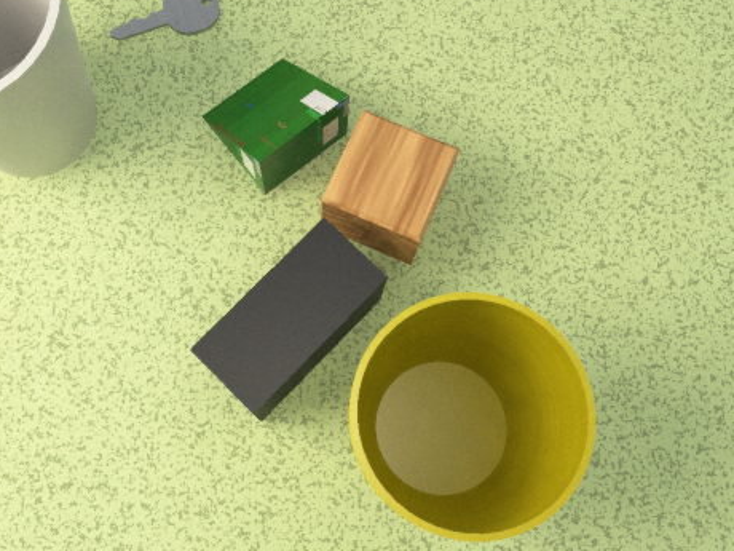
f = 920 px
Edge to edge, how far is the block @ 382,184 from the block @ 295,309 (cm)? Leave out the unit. 0.7
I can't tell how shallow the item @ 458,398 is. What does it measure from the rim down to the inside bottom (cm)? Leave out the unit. 7.5
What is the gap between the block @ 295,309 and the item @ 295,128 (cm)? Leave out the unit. 3.1
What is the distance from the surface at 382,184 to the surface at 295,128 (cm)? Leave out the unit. 3.8
